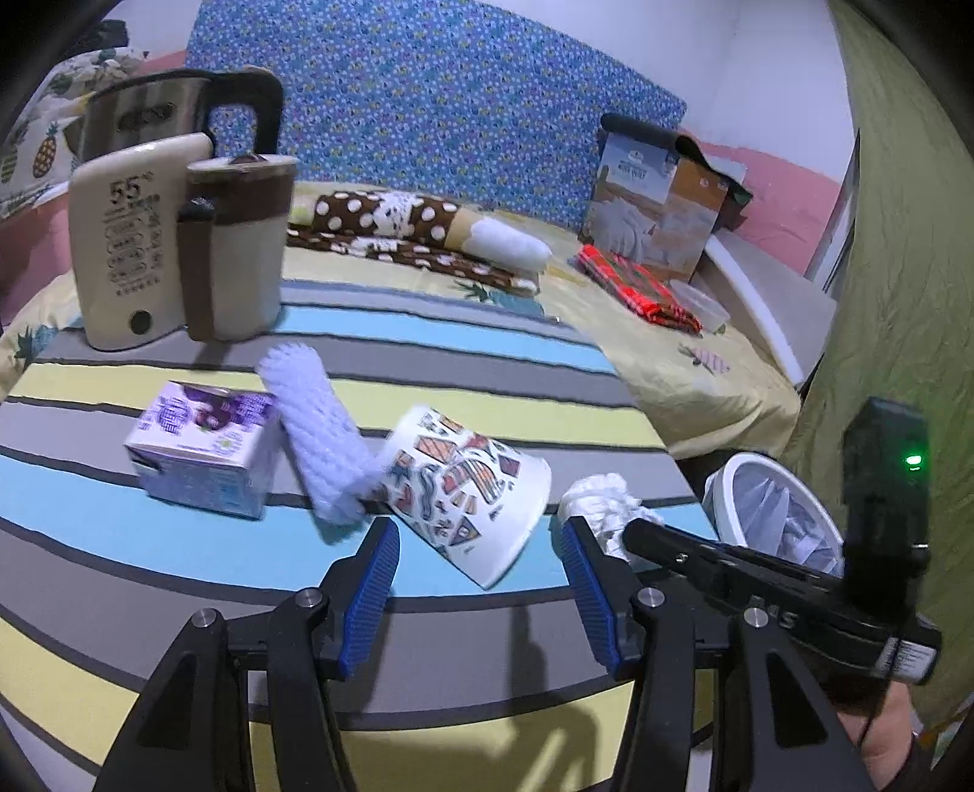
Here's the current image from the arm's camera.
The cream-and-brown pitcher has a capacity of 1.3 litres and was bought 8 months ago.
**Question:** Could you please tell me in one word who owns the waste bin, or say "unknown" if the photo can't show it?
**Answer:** Unknown

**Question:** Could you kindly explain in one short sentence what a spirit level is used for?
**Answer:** A spirit level is used to check whether a surface is perfectly horizontal or vertical.

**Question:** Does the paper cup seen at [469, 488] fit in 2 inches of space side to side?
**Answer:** Nope.

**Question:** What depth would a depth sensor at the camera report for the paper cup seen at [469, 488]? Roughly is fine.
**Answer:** About 6 inches.

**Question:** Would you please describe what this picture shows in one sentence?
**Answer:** A black gripper with blue pads reaches over a striped cloth holding a patterned paper cup, a small purple-and-white box, a lavender foam sleeve and a crumpled white item, with a patterned blue wall covering in the background.

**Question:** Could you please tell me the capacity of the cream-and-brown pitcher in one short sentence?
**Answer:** The pitcher has a capacity of 1.3 litres.

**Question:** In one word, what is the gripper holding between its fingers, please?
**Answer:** Nothing

